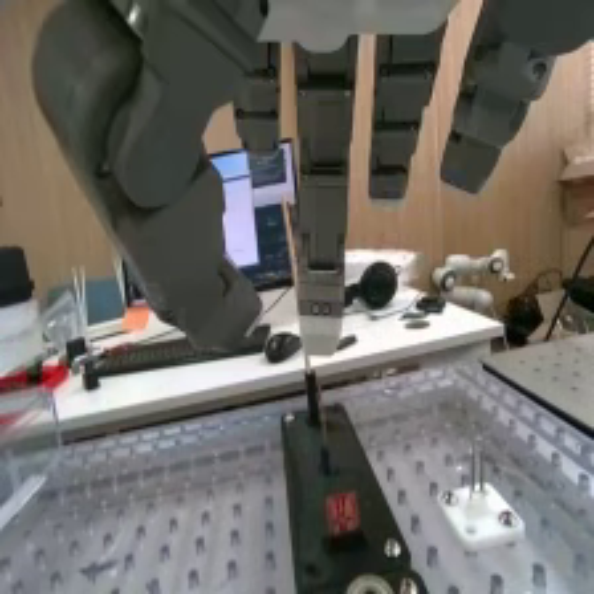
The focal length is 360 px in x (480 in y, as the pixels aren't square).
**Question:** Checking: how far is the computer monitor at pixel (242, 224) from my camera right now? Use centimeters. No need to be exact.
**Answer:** 105 cm

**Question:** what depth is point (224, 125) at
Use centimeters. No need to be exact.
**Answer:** 268 cm

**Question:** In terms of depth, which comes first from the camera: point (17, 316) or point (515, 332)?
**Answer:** Point (17, 316)

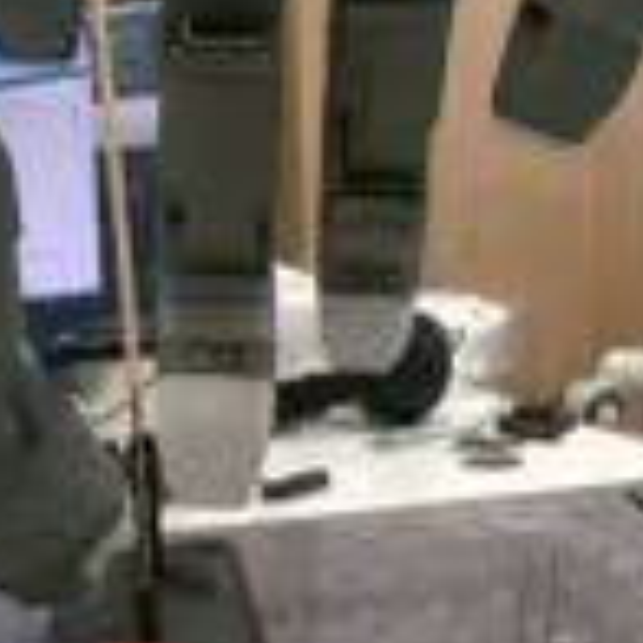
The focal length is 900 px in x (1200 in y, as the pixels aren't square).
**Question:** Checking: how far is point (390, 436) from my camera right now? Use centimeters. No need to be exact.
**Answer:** 98 cm

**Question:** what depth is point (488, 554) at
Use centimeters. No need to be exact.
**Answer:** 35 cm

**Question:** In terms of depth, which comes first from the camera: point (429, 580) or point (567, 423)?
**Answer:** Point (429, 580)

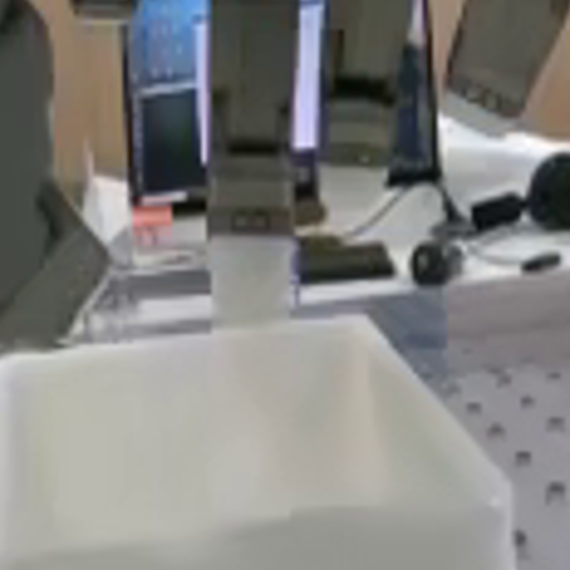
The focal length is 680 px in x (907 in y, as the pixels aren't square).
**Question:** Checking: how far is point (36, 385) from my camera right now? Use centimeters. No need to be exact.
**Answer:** 18 cm

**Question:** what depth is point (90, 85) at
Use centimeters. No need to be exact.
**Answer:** 276 cm

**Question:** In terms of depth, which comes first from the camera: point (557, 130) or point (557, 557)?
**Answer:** Point (557, 557)

